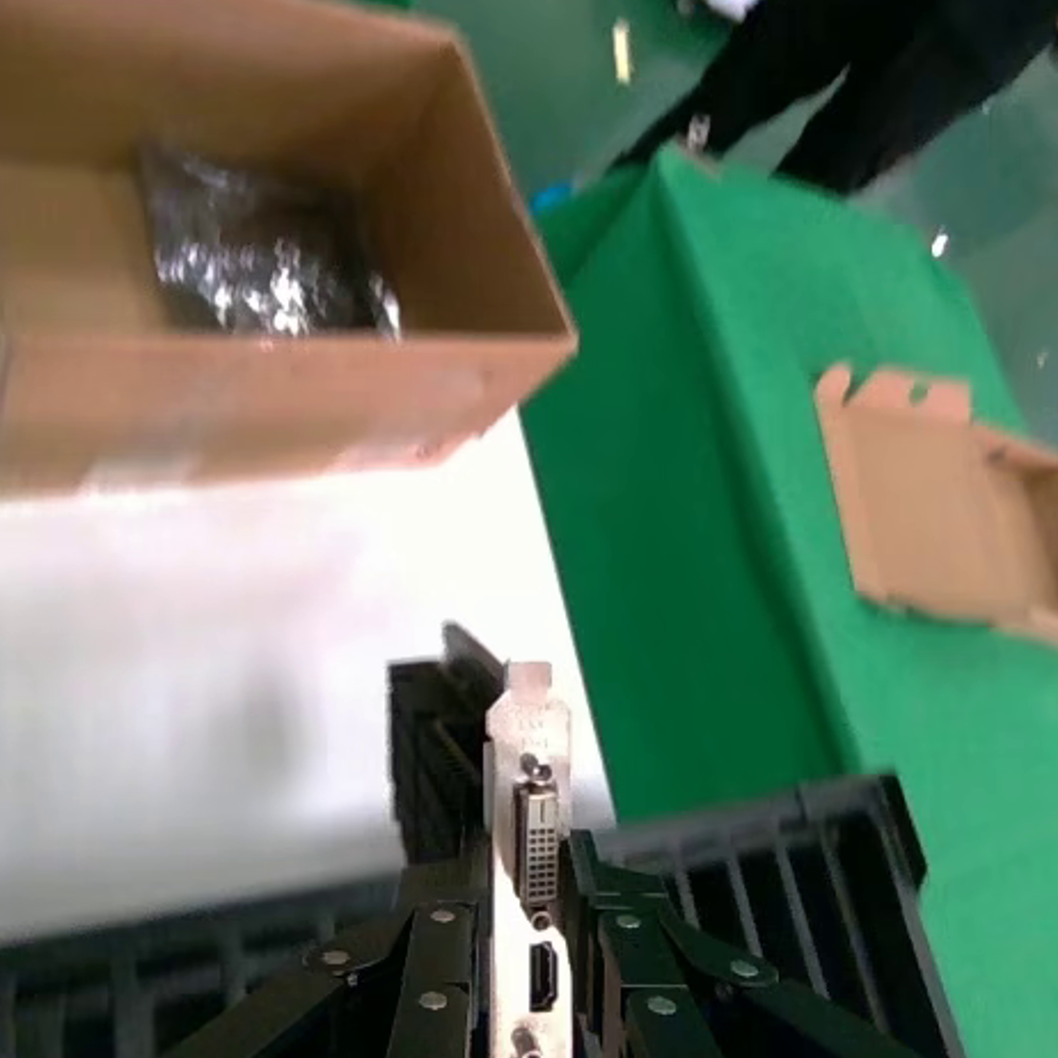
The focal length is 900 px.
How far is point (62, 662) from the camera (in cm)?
45.8
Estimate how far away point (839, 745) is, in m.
0.80
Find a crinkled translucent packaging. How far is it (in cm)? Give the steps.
Pixel: (257, 253)
Endpoints: (152, 234), (368, 258)
Apparent span = sqrt((368 - 152)**2 + (258 - 234)**2) = 217 px
Real span ~ 15.3 cm
Depth = focal length * real span / apparent span = 900 * 15.3 / 217 = 63.5 cm
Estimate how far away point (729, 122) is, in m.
1.70
